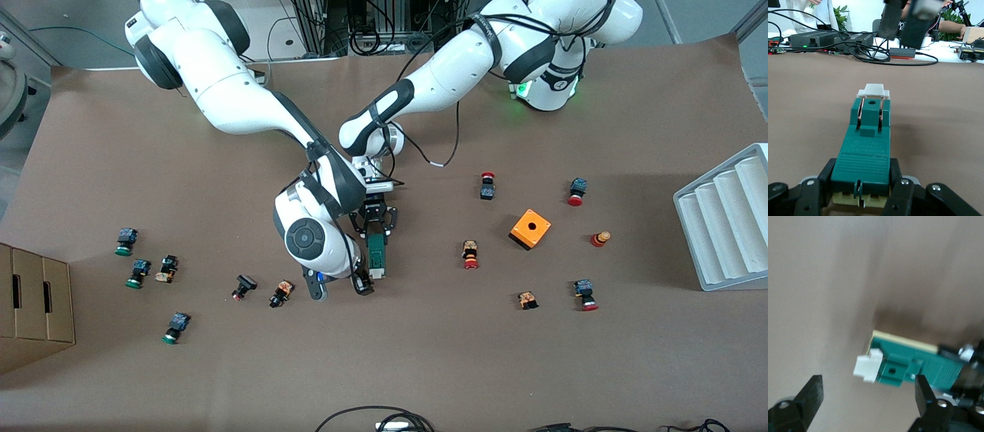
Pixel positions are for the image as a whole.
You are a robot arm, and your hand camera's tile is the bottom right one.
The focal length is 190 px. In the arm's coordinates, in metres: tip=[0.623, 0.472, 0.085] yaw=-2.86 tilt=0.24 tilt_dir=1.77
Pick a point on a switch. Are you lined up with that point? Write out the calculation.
Switch: pixel (909, 366)
Going straight down, the gripper lands at: (872, 350)
Error right in the picture ~ 0.045 m
Error up in the picture ~ -0.028 m
Picture right, in the arm's axes = (cos(yaw), sin(yaw)) = (cos(-2.86), sin(-2.86)) = (-0.961, -0.278)
Picture up, in the arm's axes = (-sin(yaw), cos(yaw)) = (0.278, -0.961)
Move = error right * picture right + error up * picture up = 0.045 * (-0.961, -0.278) + (-0.028) * (0.278, -0.961) = (-0.051, 0.014) m
Goal = tip + move = (0.623, 0.472) + (-0.051, 0.014) = (0.572, 0.486) m
Length of the move = sqrt((-0.051)**2 + 0.014**2) = 0.053 m
Lined up (within 0.02 m)? 0.053 >= 0.02, so no
